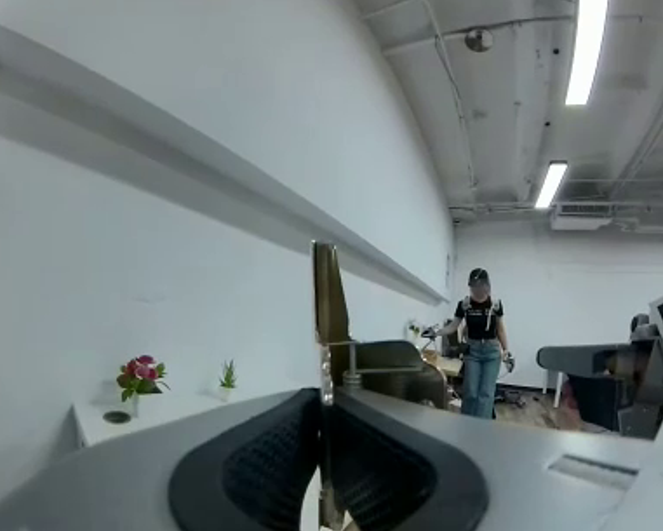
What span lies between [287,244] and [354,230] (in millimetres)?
355

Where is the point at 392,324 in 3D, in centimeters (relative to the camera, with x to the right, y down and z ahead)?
(55.2, 53.6, 231.8)

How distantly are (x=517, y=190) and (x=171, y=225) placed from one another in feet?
16.107

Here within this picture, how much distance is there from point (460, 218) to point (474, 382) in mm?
3320

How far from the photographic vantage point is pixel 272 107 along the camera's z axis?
785 millimetres

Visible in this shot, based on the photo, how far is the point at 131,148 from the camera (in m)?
0.559

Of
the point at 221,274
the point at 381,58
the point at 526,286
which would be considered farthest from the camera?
the point at 526,286

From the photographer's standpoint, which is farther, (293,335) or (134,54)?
(293,335)

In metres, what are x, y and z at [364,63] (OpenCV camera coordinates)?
(0.225, -1.304, 1.442)

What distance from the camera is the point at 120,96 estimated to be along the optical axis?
0.426 m

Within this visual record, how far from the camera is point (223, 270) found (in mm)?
843

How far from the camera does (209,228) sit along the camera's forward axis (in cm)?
79.3

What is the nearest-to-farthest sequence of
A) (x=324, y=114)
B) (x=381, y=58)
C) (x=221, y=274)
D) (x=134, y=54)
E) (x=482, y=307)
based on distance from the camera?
(x=134, y=54), (x=221, y=274), (x=324, y=114), (x=381, y=58), (x=482, y=307)

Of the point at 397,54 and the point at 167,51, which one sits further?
the point at 397,54

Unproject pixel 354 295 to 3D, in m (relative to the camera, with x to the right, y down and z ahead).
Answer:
(0.145, 0.189, 1.662)

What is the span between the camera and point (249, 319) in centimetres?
94.1

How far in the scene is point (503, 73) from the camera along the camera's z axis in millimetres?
1924

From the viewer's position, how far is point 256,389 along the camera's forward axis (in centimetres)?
93.1

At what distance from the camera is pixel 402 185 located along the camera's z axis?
201.1 cm

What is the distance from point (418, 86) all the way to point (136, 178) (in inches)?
96.88

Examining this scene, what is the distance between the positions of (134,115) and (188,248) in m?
0.399

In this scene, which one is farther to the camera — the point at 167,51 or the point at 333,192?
the point at 333,192

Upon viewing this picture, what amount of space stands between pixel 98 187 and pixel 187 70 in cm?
37.1
